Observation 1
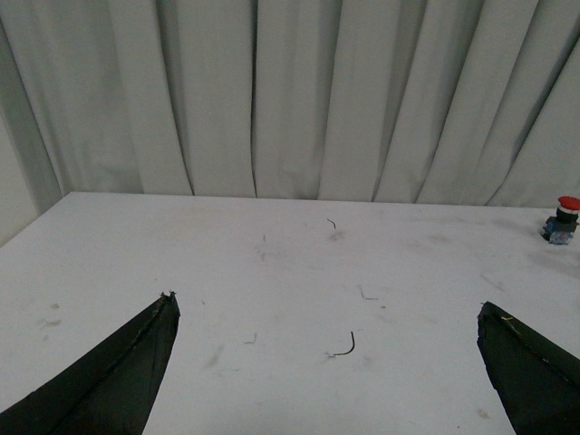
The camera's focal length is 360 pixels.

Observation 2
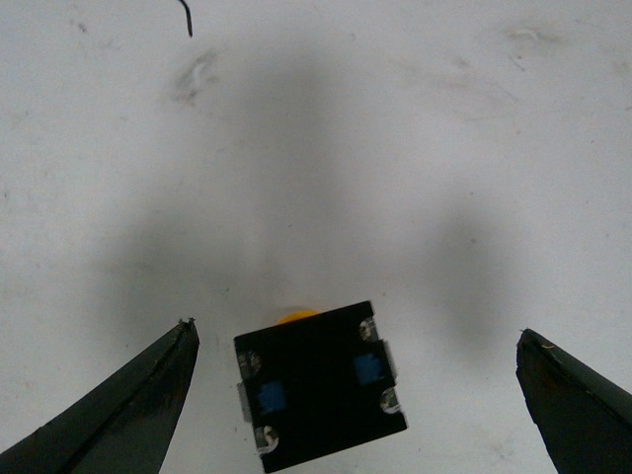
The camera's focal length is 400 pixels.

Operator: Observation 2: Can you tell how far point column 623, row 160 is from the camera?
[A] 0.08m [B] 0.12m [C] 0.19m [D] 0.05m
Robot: C
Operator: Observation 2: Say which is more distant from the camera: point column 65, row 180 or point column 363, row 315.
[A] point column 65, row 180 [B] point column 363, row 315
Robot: A
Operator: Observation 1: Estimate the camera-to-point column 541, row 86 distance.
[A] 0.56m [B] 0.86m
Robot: A
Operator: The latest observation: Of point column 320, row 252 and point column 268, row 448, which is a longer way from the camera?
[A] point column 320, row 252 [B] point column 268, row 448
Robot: A
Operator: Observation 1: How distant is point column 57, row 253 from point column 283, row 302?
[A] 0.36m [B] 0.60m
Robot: A
